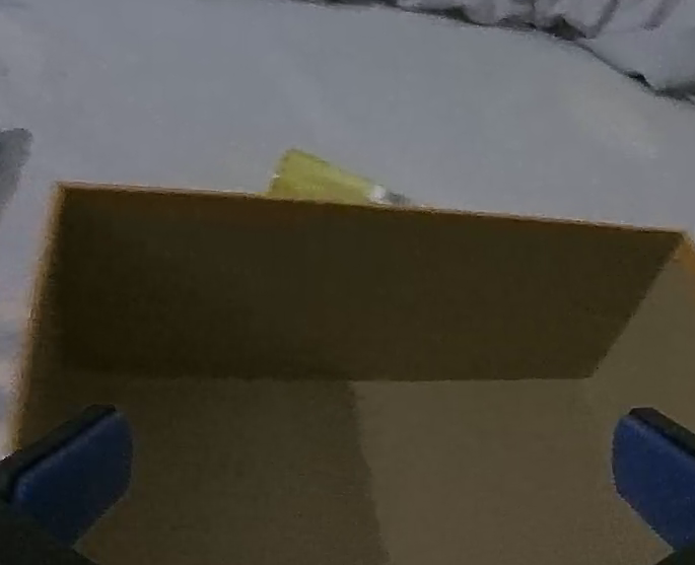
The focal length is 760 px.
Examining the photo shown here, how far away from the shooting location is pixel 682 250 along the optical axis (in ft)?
1.120

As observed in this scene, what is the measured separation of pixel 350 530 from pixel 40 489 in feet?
0.760

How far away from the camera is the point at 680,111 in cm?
77.7

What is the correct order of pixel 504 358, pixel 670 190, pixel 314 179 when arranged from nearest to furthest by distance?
pixel 504 358 → pixel 314 179 → pixel 670 190

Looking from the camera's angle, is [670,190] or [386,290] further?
[670,190]

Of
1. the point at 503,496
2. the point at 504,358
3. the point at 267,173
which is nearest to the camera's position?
the point at 503,496

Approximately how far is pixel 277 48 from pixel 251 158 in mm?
183

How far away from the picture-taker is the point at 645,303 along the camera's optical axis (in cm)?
36.6

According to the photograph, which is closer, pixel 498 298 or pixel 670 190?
pixel 498 298

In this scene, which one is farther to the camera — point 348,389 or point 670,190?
point 670,190

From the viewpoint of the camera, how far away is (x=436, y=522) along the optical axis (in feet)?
1.079

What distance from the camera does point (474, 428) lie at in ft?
1.221

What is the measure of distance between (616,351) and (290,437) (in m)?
0.180

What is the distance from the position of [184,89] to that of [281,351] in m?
0.297

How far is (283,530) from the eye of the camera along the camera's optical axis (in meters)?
0.310

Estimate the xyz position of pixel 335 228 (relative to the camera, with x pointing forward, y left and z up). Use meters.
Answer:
(0.302, 0.005, 0.021)

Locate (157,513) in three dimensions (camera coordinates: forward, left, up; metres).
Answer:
(0.301, 0.080, -0.097)

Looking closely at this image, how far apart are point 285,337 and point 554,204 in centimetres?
29.6

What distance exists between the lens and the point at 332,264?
31.6 centimetres

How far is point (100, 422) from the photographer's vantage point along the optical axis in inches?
4.90

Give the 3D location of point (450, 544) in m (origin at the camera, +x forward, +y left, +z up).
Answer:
(0.322, -0.045, -0.117)

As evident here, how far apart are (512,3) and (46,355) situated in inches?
28.48

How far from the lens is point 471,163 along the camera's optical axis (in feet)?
1.898
